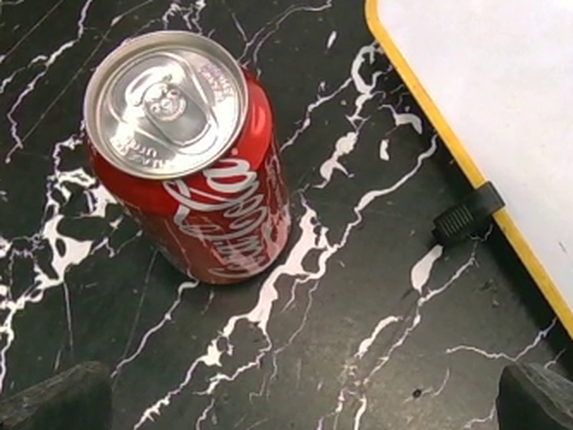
Operator: In this picture, how far from the camera is the red can near (178, 119)? A rough figure will do.
Robot: 219 millimeters.
Operator: Edge to edge, how wide is the red can near (178, 119)? A rough figure will do.
Robot: 59 millimeters.
